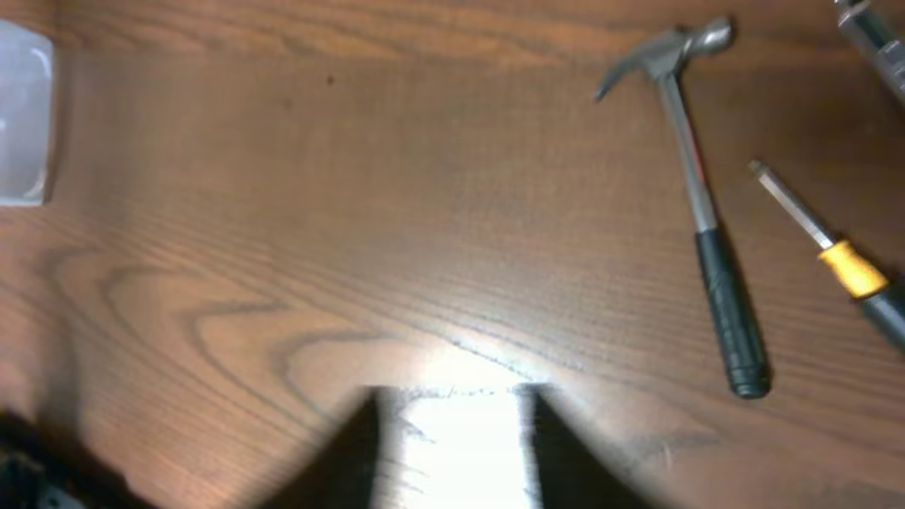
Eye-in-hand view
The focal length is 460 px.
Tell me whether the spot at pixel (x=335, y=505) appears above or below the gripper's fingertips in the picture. below
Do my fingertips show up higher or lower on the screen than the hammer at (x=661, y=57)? lower
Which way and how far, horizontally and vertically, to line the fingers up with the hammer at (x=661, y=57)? 10.5 cm to the right, 6.5 cm up
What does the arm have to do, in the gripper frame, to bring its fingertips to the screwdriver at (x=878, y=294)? 18.2 cm to the right, 2.5 cm down, 9.8 cm forward
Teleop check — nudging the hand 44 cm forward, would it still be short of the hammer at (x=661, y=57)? no
